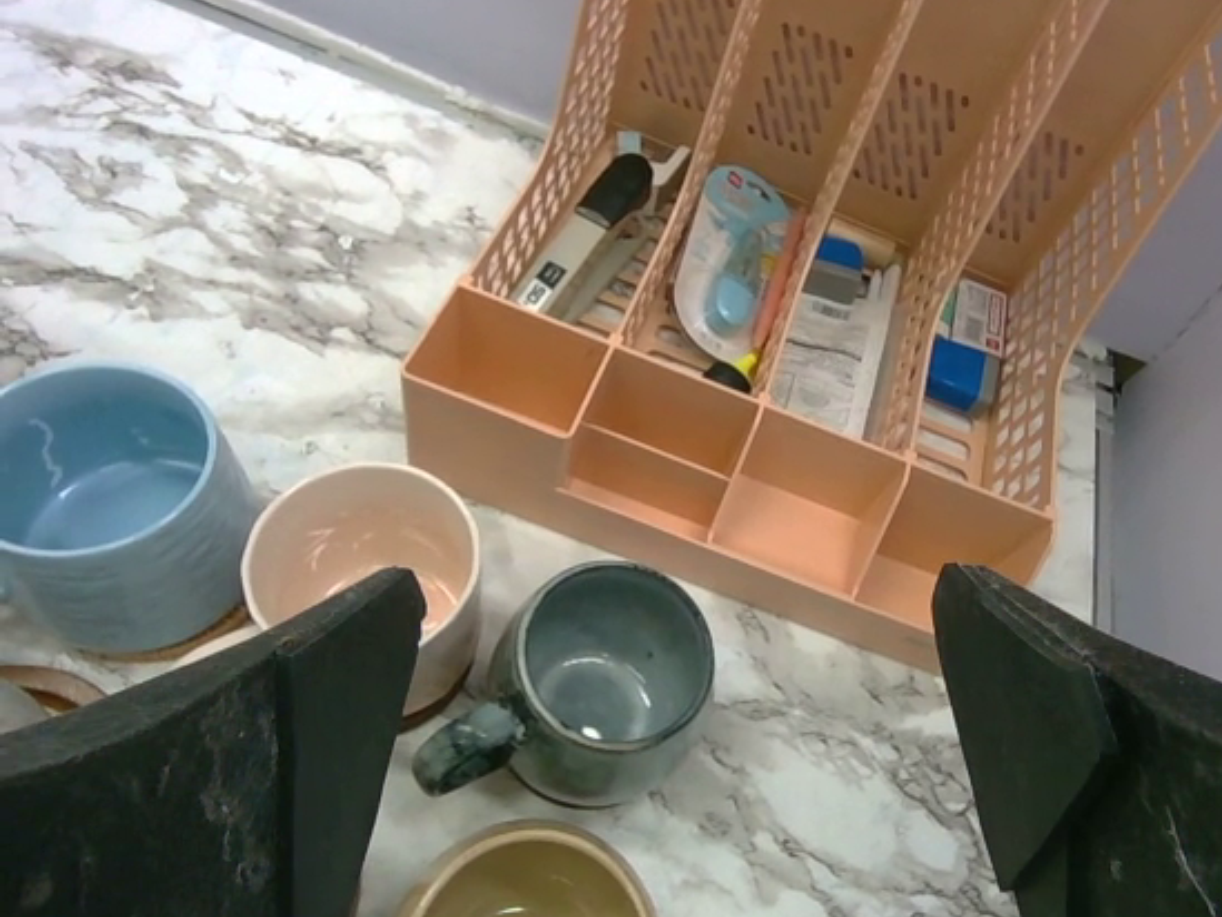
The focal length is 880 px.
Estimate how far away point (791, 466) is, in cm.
47.2
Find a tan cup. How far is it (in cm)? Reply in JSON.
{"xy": [359, 519], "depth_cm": 38.1}
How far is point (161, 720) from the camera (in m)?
0.082
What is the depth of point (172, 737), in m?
0.080
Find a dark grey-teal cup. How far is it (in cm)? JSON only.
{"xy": [602, 668], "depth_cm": 42.5}
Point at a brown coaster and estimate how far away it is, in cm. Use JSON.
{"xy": [61, 691], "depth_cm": 36.4}
